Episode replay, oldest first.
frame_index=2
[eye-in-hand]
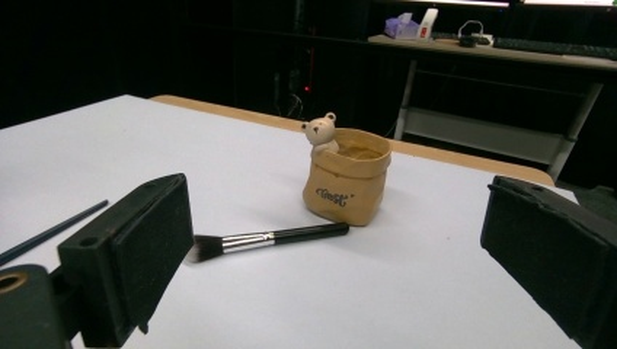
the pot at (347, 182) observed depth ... 292 mm
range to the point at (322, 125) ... 287 mm
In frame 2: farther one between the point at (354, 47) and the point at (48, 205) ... the point at (354, 47)
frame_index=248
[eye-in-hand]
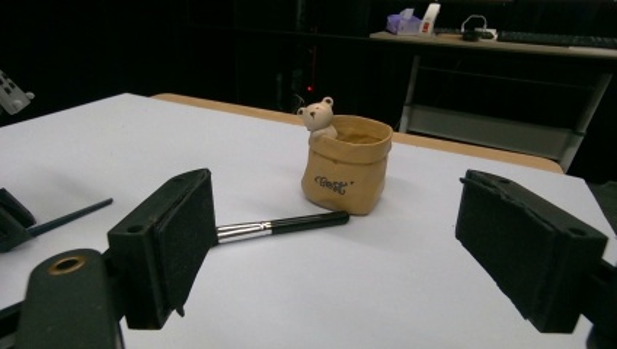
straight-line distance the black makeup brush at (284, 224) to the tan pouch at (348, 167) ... 76 mm
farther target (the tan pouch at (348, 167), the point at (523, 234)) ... the tan pouch at (348, 167)
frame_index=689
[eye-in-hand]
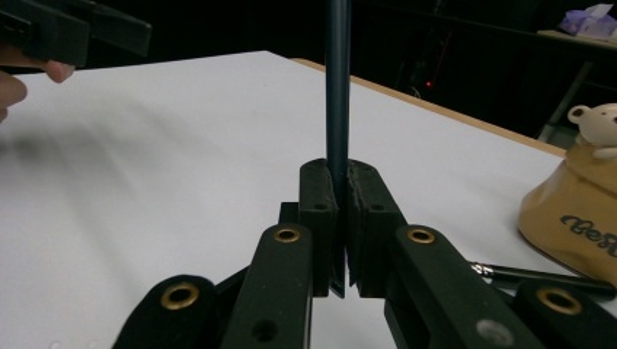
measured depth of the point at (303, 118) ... 370 mm
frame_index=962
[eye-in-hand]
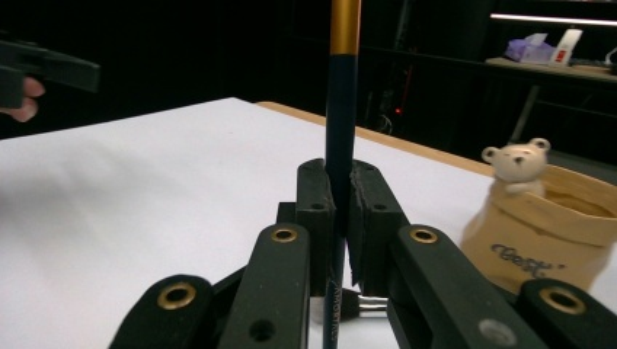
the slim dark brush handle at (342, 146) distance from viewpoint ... 80 mm
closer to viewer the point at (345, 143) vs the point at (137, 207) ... the point at (345, 143)
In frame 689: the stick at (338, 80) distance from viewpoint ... 84 mm
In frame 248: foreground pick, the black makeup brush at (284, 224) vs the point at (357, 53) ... the black makeup brush at (284, 224)
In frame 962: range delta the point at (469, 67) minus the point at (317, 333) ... 790 mm
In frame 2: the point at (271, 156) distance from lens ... 455 mm
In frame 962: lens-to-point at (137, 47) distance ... 1090 mm
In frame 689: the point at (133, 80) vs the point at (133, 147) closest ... the point at (133, 147)
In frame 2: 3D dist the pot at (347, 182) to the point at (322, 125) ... 57 mm
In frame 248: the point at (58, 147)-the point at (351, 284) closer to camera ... the point at (351, 284)
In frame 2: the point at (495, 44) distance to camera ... 1230 mm
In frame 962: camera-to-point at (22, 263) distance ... 223 mm
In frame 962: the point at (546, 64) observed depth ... 1039 mm
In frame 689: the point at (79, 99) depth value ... 344 mm
